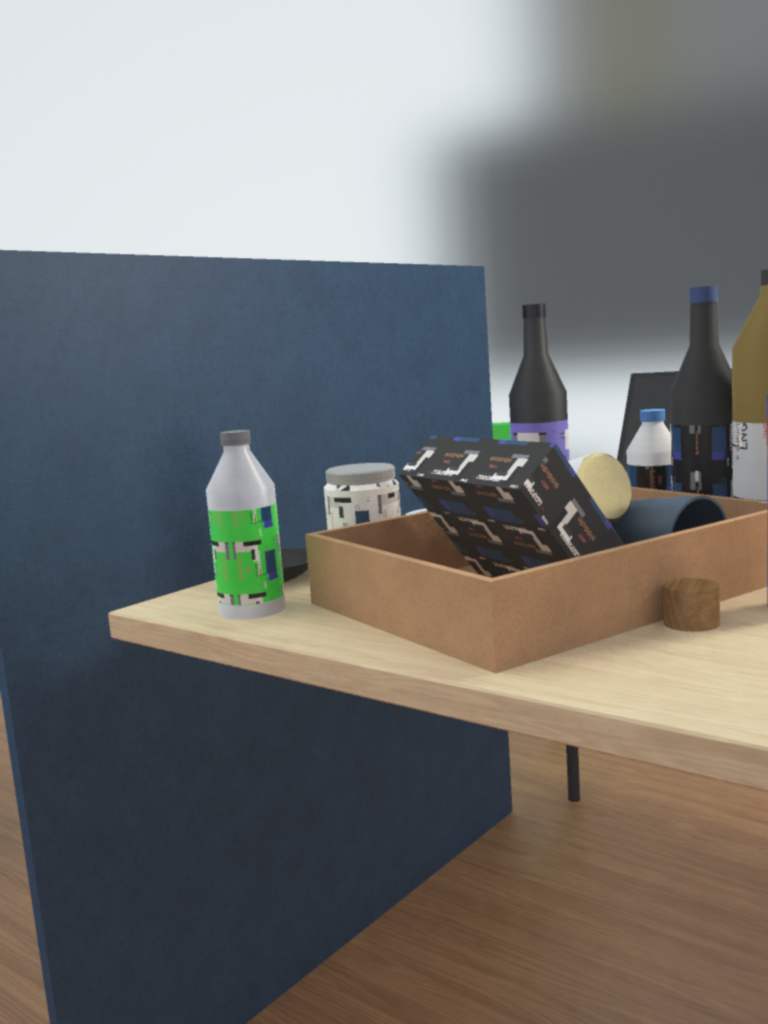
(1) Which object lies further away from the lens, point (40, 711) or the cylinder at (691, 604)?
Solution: Point (40, 711).
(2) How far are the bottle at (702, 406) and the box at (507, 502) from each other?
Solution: 31.6 cm.
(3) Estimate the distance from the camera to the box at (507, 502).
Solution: 86.4 cm.
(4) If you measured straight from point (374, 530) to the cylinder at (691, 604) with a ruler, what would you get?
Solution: 35.1 cm.
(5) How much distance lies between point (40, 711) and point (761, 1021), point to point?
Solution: 117.7 cm.
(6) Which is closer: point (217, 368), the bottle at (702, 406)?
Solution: The bottle at (702, 406).
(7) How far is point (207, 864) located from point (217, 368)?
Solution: 75.7 cm.
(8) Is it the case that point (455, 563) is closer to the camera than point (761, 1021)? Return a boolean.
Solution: True
